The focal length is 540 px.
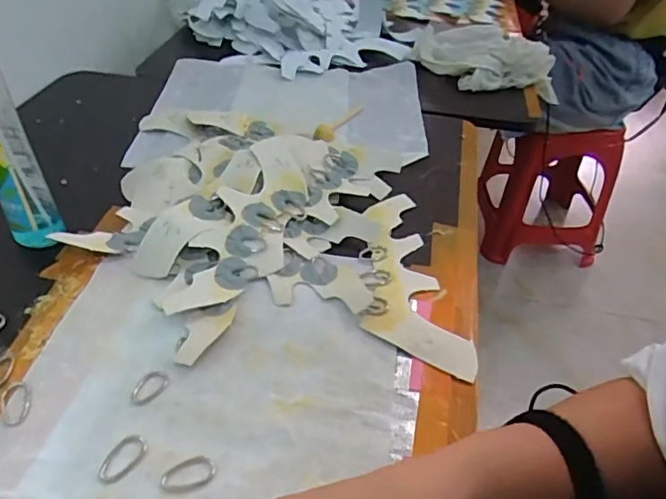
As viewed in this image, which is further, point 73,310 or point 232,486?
point 73,310

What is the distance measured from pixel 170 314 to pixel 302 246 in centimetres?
14.0

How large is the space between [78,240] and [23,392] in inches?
6.06

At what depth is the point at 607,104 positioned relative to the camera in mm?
1347

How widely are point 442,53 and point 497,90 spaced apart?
0.387 ft

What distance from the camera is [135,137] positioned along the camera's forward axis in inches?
26.03

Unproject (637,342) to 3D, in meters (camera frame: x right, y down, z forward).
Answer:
(0.833, 0.255, 1.472)

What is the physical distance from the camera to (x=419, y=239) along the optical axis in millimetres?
539

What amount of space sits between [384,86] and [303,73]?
131mm

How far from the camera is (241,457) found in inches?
14.35

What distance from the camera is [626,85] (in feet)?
4.329

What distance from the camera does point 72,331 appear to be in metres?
0.434

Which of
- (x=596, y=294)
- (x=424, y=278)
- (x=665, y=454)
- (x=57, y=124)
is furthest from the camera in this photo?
(x=596, y=294)

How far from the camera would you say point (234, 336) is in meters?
0.434

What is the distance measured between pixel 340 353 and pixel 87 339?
0.200m

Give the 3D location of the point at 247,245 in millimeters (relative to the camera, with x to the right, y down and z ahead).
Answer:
(-77, -4, 487)

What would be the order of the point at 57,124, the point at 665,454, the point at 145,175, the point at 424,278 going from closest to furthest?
the point at 665,454, the point at 424,278, the point at 145,175, the point at 57,124

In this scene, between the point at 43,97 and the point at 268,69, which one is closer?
the point at 43,97

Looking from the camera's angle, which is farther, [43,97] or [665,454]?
[43,97]

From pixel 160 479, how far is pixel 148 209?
0.927 ft

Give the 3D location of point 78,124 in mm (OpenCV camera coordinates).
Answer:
(-328, -161, 694)

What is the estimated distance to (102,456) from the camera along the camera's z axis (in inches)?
14.24

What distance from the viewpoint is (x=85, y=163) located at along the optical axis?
0.606 metres
